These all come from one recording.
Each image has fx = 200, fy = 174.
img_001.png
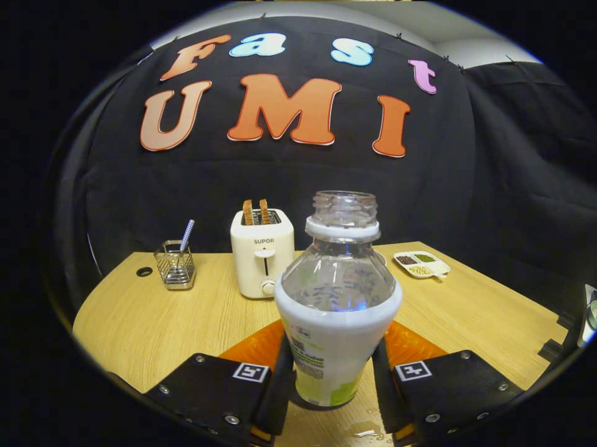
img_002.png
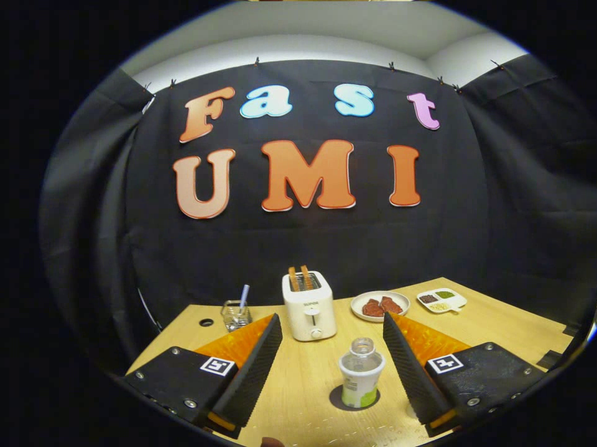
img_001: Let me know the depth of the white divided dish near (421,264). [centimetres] 48.4
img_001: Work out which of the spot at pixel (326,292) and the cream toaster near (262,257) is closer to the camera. spot at pixel (326,292)
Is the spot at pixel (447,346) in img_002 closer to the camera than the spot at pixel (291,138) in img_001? yep
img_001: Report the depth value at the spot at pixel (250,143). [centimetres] 55.8
